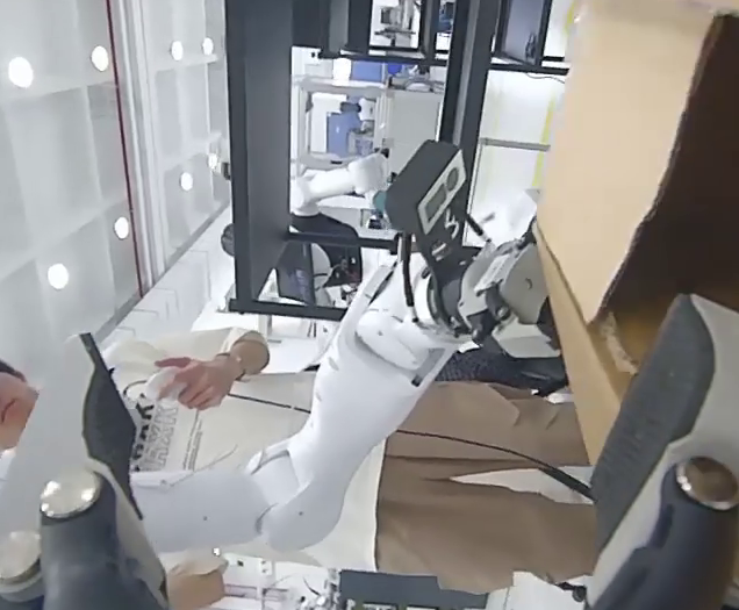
Input: depth of the spot at pixel (562, 574)
Roughly is fine. Spell it out.
Output: ninety centimetres
Input: depth of the spot at pixel (210, 504)
Roughly is fine. Spell it out.
Output: sixty-one centimetres
Input: depth of the spot at pixel (533, 452)
Roughly is fine. Spell it out.
Output: ninety-two centimetres
Input: depth of the spot at pixel (176, 35)
Roughly is fine. Spell it out.
Output: five hundred twenty-one centimetres
Input: depth of the spot at pixel (457, 459)
Roughly is fine. Spell it out.
Output: ninety-three centimetres
Input: depth of the spot at pixel (6, 219)
Roughly is fine. Spell it out.
Output: four hundred fifty-three centimetres
